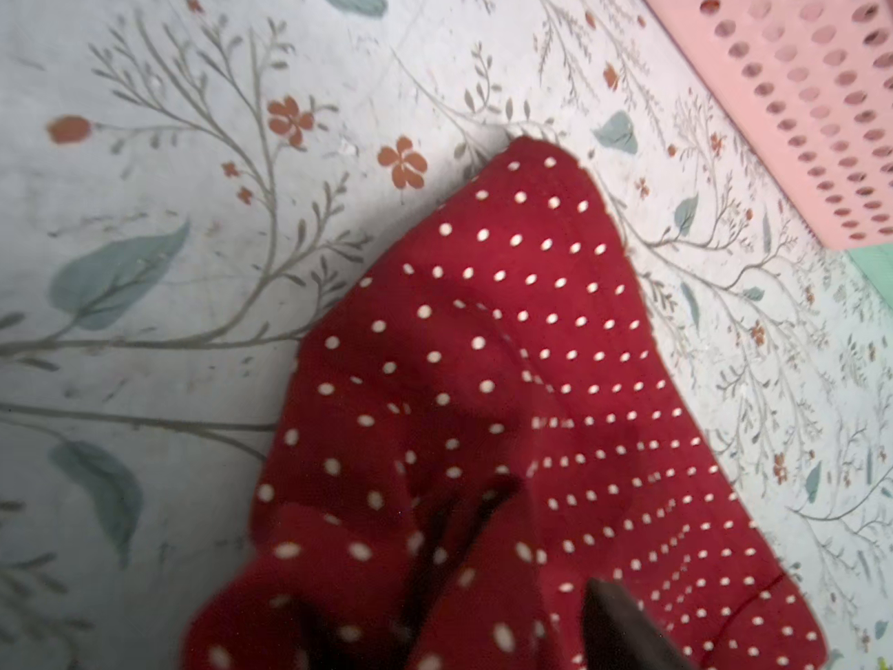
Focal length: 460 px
the pink basket at (x=829, y=31) left/right from fingers ... 185 mm right
fingertips to the pink basket at (x=829, y=31) along approach axis ... 191 mm
